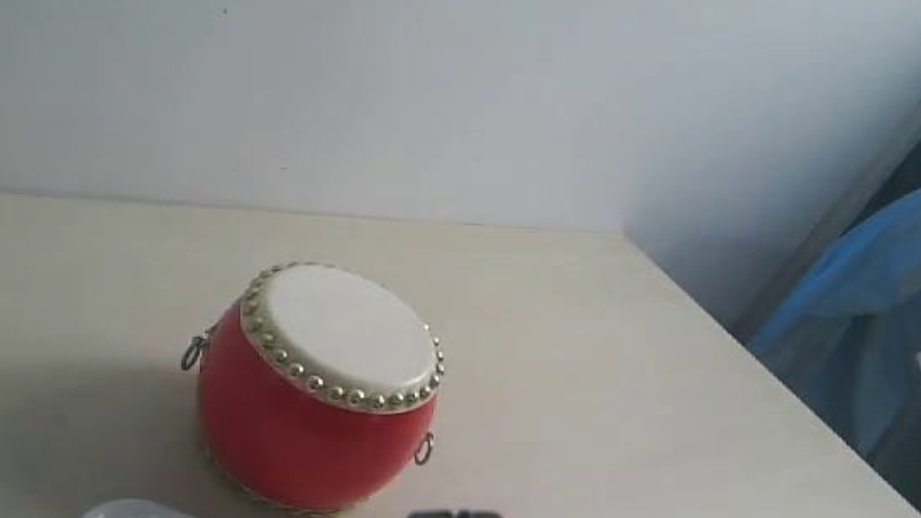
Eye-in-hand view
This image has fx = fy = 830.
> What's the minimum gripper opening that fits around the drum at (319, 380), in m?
Close to 0.145 metres.
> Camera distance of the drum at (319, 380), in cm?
Approximately 43.1 centimetres.
